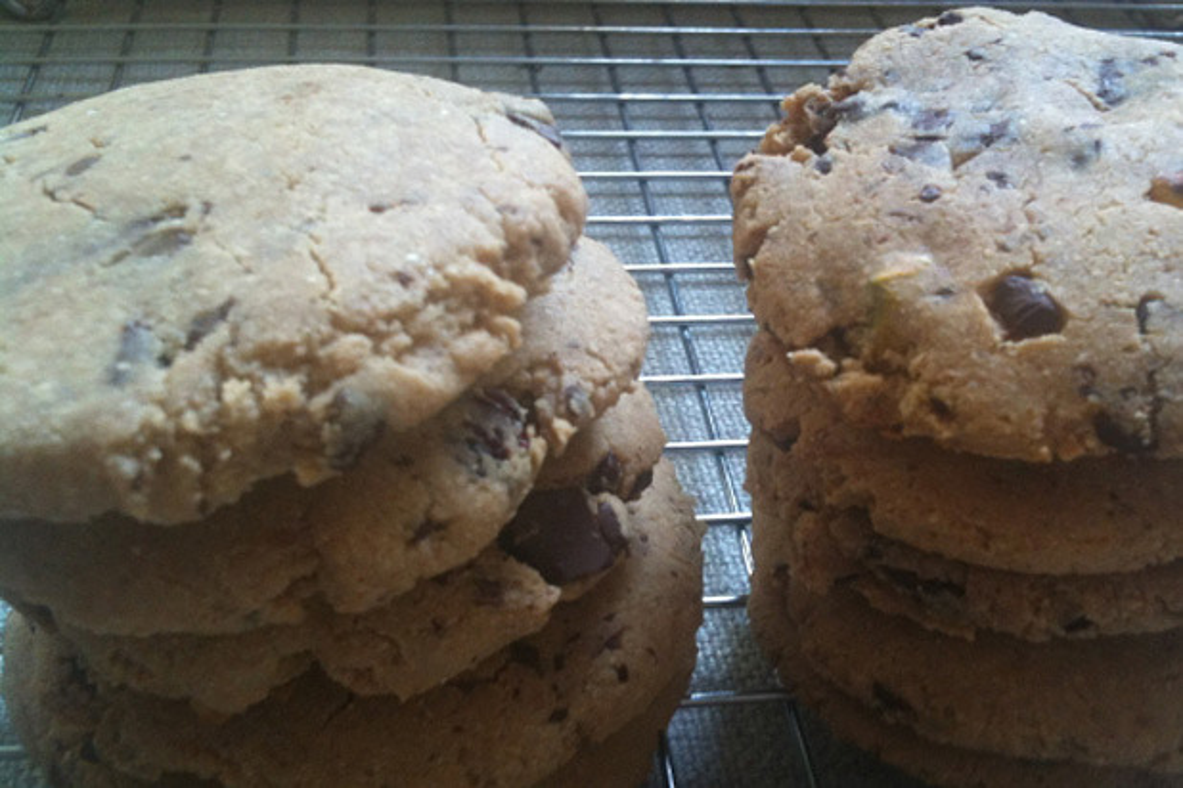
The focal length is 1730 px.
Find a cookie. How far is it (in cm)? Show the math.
Pixel: (399, 626)
Opposite edges: (100, 678), (634, 534)
Size in the image = sqrt((634 - 100)^2 + (678 - 534)^2) = 553 px
Actual size: about 7.2 cm
Depth = focal length * actual size / size in the image = 1730 * 7.2 / 553 = 22.5 cm
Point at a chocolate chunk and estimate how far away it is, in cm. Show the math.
Pixel: (563, 534)
Opposite edges: (502, 530), (624, 540)
Size in the image = sqrt((624 - 502)^2 + (540 - 530)^2) = 122 px
Actual size: about 1.7 cm
Depth = focal length * actual size / size in the image = 1730 * 1.7 / 122 = 24.1 cm
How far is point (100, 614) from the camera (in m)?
0.211
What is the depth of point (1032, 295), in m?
0.230
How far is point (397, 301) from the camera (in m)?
0.205
